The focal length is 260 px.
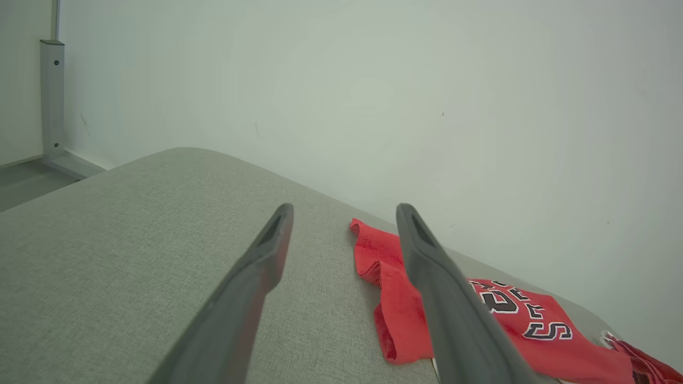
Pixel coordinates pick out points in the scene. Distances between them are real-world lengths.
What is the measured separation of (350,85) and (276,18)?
0.21m

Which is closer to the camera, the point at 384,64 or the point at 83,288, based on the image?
the point at 83,288

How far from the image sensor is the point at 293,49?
0.56 m

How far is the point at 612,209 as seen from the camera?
0.64 metres

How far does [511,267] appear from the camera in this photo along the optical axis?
71.7 cm

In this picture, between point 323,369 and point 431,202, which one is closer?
point 323,369

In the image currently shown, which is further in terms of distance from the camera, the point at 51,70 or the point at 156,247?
the point at 51,70

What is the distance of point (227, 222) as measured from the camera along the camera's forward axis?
0.31 metres

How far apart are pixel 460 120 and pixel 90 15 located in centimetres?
88.8

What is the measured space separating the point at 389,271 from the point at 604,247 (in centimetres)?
78.4

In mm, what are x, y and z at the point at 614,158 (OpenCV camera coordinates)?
(667, -61, 594)

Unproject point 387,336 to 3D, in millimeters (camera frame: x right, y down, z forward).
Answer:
(48, 149, 252)

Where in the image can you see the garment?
(405, 304)

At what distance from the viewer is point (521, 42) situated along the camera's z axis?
0.53m

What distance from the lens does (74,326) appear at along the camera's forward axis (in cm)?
17.2

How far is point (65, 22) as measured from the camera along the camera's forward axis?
1.884 ft

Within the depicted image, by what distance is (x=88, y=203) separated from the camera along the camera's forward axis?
26.8cm

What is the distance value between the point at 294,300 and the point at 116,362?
0.453 ft
